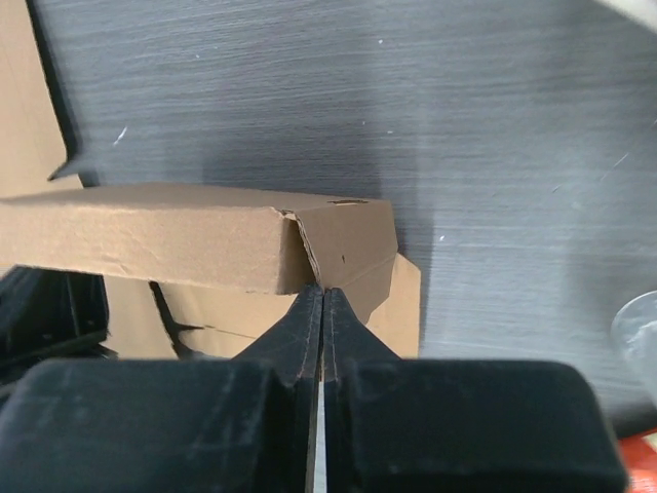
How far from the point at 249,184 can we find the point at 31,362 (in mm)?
199

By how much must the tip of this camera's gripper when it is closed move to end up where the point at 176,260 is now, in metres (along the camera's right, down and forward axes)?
(-0.057, -0.012, 0.006)

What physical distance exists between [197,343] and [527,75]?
1.210ft

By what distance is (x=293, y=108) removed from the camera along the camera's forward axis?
32.1 cm

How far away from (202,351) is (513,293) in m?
0.297

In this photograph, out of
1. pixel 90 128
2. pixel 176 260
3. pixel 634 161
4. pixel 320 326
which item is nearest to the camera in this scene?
pixel 320 326

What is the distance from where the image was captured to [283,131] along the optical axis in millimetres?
329

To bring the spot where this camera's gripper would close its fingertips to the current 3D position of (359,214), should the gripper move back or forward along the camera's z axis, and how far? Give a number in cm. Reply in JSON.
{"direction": "forward", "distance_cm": 6.3}

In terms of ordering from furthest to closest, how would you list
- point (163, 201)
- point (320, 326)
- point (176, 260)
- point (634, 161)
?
1. point (634, 161)
2. point (163, 201)
3. point (176, 260)
4. point (320, 326)

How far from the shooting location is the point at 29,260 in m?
0.185

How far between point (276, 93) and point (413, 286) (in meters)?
0.190

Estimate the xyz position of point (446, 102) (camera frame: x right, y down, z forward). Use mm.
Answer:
(83, -103, 287)

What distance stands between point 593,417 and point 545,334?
0.318 m

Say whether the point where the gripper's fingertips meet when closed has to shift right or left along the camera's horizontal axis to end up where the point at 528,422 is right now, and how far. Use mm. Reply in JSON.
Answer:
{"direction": "right", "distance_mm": 19}

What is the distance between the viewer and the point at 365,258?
0.216 meters

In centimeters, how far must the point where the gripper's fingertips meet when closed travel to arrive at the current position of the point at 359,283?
5.2

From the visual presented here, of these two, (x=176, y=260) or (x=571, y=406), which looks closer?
(x=571, y=406)

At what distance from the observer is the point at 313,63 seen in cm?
30.7

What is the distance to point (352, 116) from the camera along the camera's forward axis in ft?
1.015

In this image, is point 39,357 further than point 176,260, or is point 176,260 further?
point 39,357

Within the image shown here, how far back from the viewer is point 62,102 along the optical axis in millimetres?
386

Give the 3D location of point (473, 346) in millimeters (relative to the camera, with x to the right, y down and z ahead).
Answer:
(118, 83, 329)

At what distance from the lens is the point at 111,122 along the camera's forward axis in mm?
376

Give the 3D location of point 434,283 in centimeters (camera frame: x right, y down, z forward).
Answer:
(8.5, 3.1, 32.5)

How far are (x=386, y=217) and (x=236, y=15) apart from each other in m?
0.200

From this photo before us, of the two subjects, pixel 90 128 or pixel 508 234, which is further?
pixel 90 128

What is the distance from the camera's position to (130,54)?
35.1 centimetres
